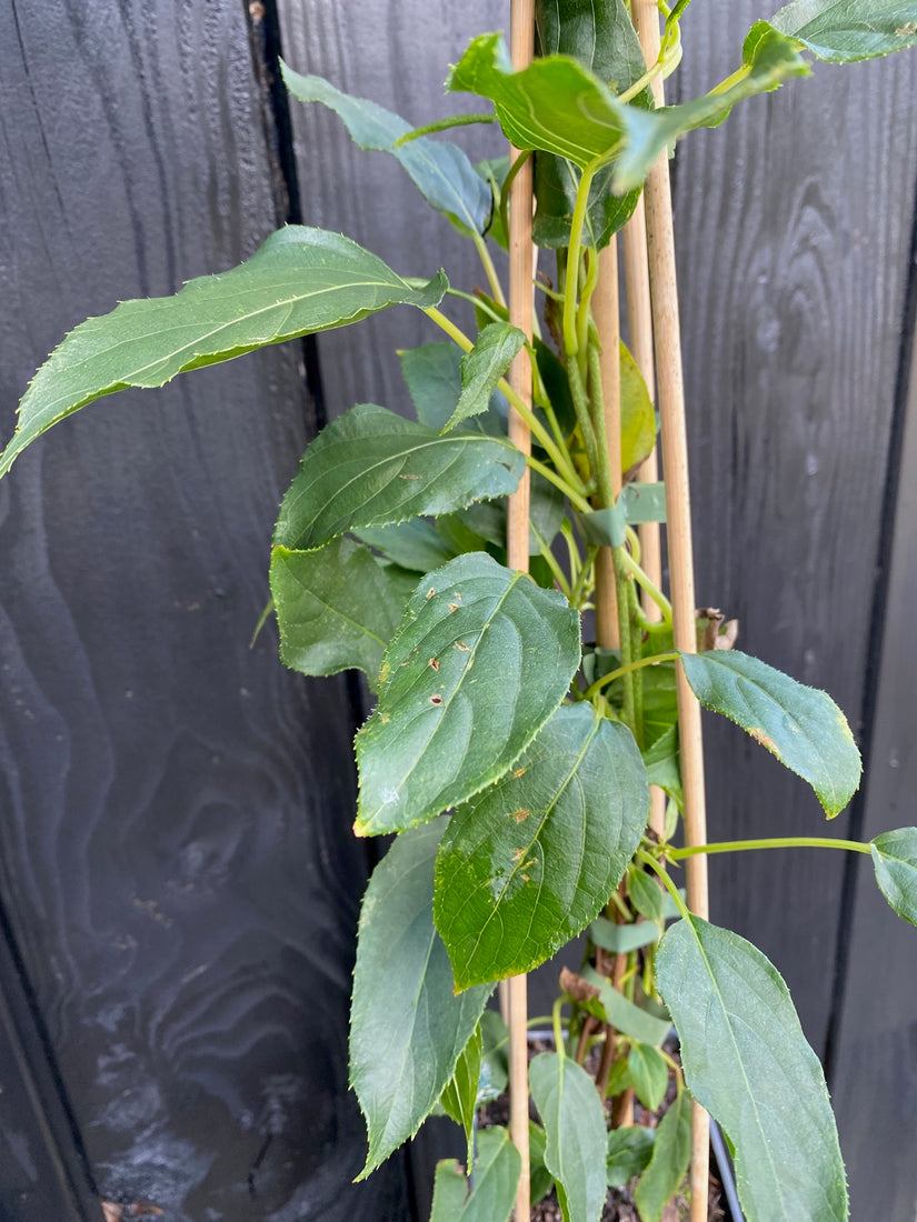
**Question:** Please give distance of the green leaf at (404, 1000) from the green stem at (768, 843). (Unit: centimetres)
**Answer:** about 13.5 cm

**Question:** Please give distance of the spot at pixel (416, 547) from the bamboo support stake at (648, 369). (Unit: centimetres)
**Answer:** about 11.6 cm

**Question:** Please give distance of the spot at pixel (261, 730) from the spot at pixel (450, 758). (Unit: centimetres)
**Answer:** about 29.2 cm

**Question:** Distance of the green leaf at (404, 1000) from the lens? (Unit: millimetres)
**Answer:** about 293 mm

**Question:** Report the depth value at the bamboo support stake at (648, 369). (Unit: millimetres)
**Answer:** about 355 mm

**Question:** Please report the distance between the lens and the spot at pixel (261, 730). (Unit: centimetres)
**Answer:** about 48.3 cm

